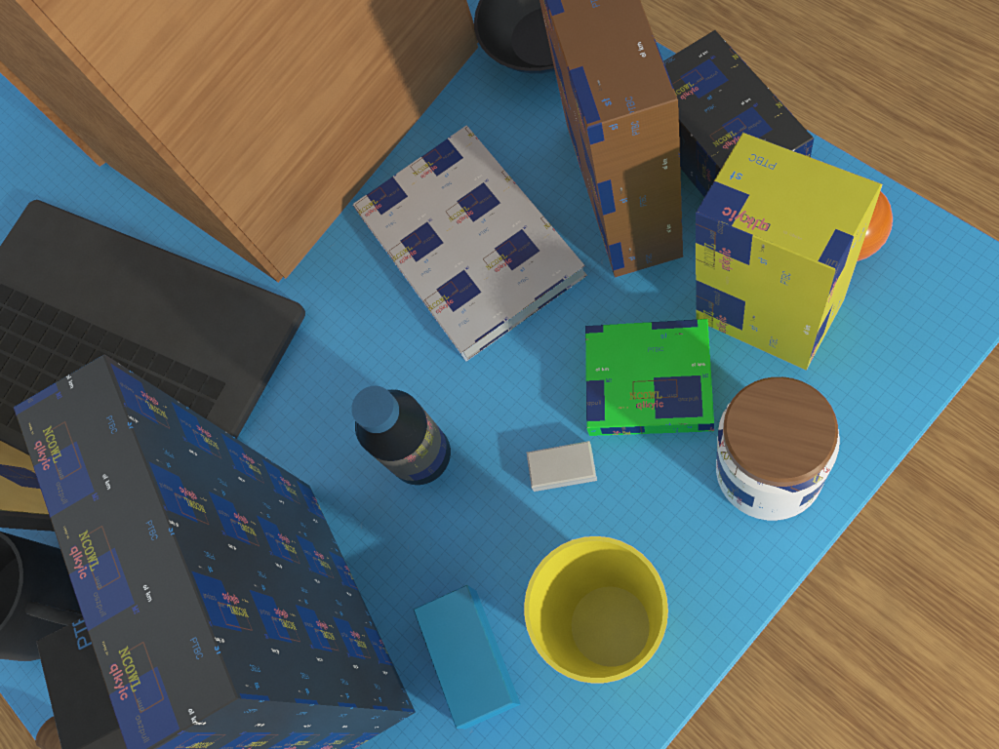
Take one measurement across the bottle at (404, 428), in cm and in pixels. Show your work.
Physical size ≈ 4.8 cm
Edge pixels: (375, 458), (424, 409)
Apparent size = √((424 − 375)² + (458 − 409)²) = 69 px
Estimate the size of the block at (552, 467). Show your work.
Physical size ≈ 4.9 cm
Edge pixels: (528, 472), (593, 460)
Apparent size = √((593 − 528)² + (472 − 460)²) = 66 px
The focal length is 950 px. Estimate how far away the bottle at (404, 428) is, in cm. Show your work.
Distance = focal length × physical size / apparent size = 950 × 4.8 / 69 = 66.1 cm
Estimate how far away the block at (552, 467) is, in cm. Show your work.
Distance = focal length × physical size / apparent size = 950 × 4.9 / 66 = 70.5 cm
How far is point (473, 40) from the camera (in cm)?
87.4
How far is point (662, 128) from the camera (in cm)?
60.2
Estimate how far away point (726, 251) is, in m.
0.62
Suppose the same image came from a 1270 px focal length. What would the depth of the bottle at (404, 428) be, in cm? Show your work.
Distance = focal length × physical size / apparent size = 1270 × 4.8 / 69 = 88.3 cm
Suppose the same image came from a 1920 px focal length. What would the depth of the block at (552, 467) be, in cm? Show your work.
Distance = focal length × physical size / apparent size = 1920 × 4.9 / 66 = 142.5 cm
